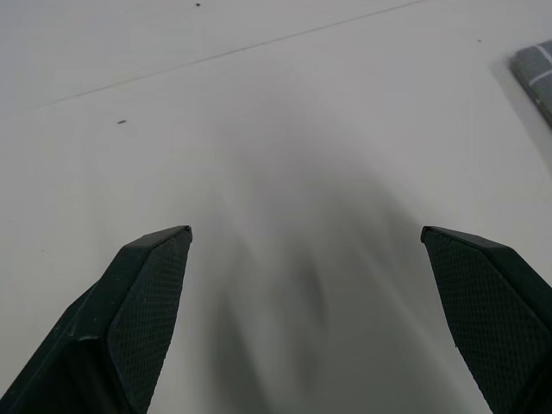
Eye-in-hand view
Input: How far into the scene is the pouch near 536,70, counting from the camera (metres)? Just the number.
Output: 0.162
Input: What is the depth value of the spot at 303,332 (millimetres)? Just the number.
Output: 116
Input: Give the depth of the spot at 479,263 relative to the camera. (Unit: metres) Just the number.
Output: 0.075
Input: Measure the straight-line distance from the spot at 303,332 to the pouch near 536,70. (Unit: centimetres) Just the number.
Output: 16.5
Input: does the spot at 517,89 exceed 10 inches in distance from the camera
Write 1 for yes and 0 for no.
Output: 0
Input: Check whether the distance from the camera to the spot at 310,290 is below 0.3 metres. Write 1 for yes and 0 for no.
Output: 1
